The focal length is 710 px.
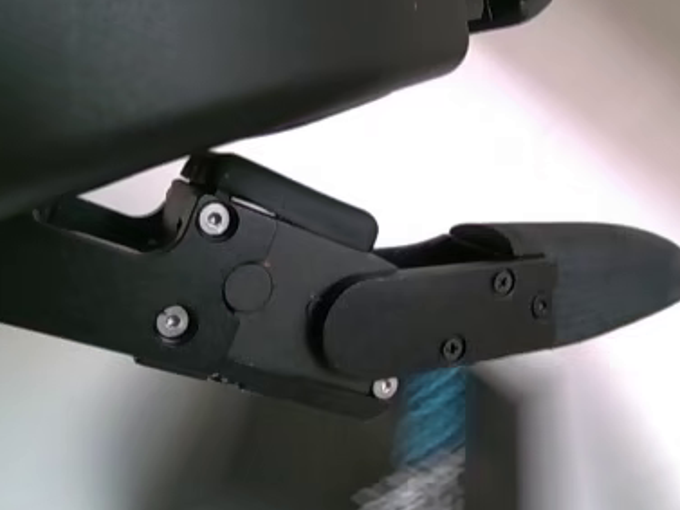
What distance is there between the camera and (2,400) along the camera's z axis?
0.504 ft

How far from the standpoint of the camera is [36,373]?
0.160 meters

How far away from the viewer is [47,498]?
0.488 feet

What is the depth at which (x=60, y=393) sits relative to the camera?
160 millimetres
